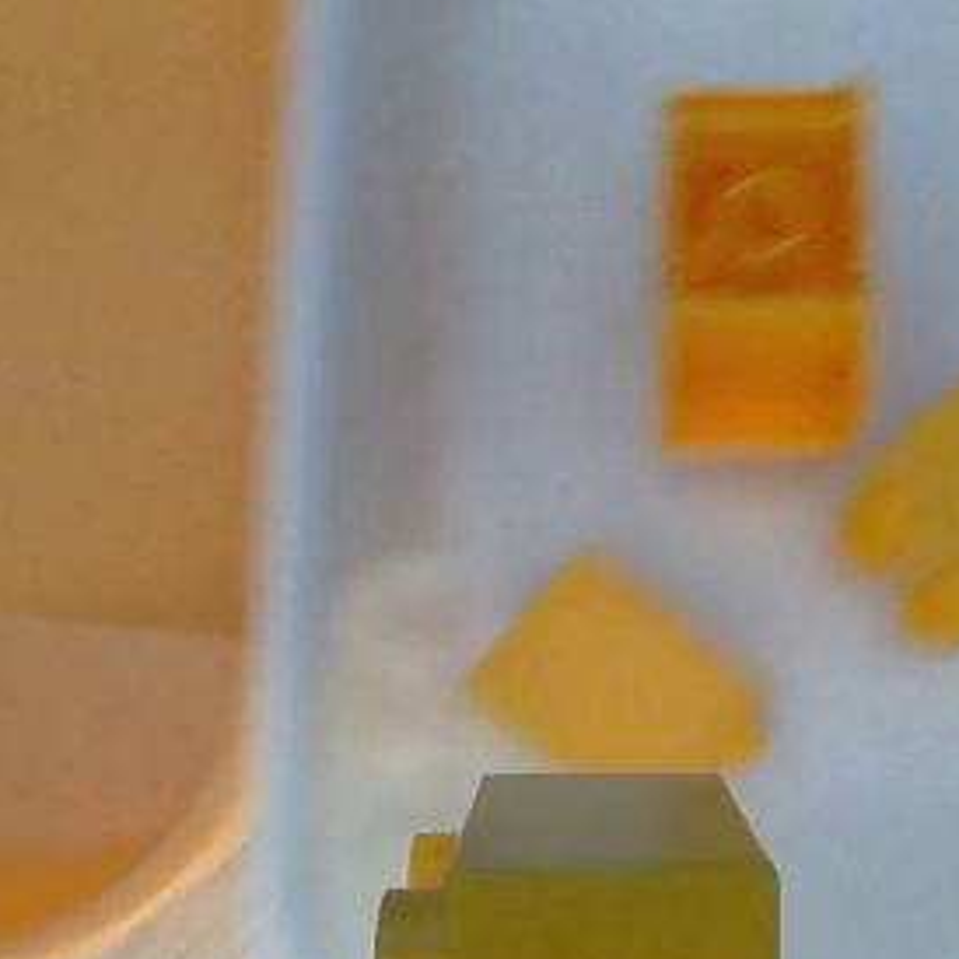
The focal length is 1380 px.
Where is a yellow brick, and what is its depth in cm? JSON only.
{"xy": [607, 680], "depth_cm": 21.8}
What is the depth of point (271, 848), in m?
0.17
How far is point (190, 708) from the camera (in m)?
0.24
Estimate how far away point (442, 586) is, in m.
0.24
